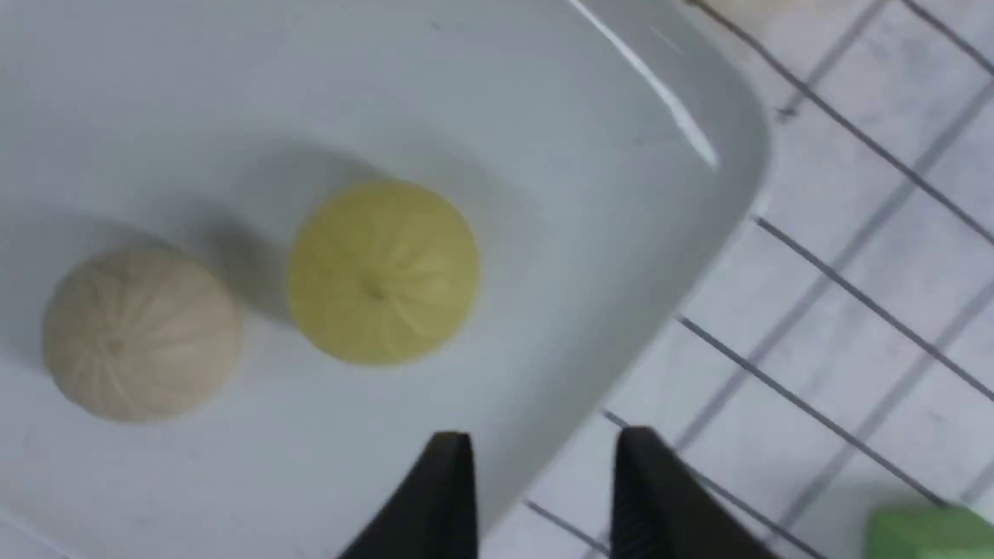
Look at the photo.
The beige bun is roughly 5.1 centimeters across.
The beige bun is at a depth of 20.9 centimeters.
